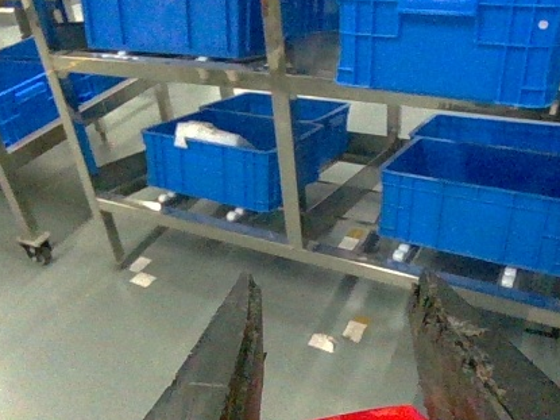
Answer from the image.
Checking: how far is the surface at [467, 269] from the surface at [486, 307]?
It comes to 0.6 feet.
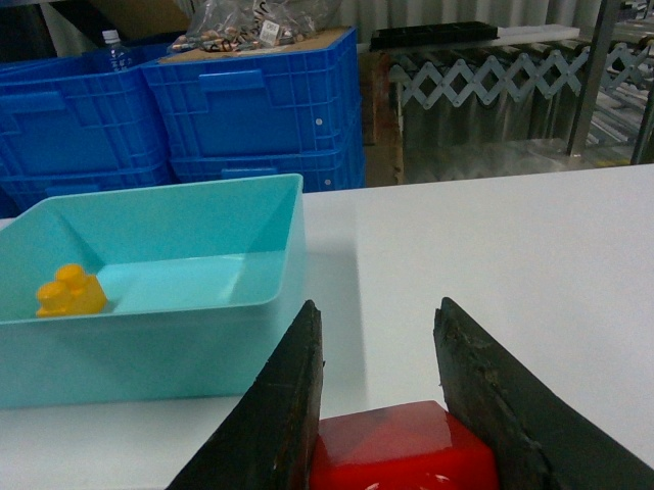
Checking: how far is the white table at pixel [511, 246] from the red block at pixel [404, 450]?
It comes to 1.6 feet.
